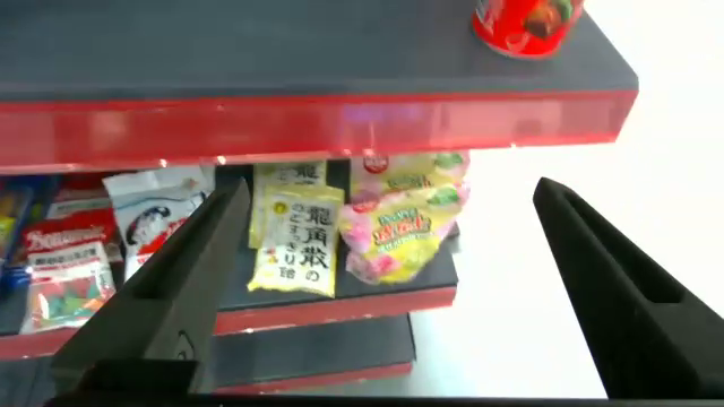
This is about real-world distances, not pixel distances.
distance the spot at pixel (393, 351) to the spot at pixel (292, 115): 34 inches
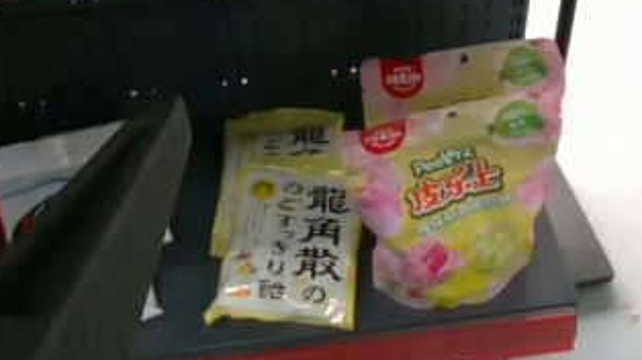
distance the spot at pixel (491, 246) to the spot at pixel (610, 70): 44 inches
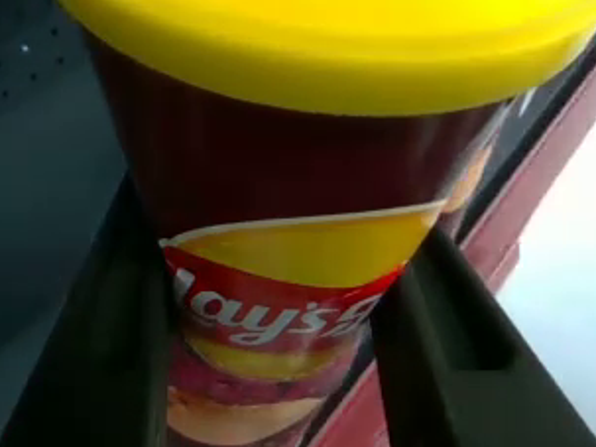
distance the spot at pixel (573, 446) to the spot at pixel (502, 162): 15 inches
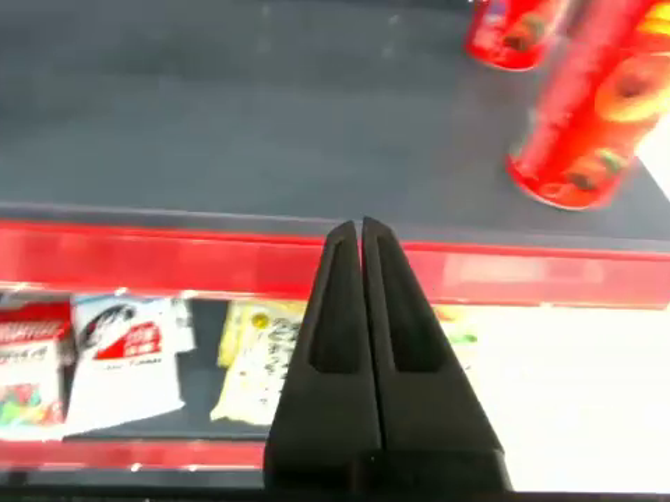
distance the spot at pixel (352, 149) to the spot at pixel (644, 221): 7 inches
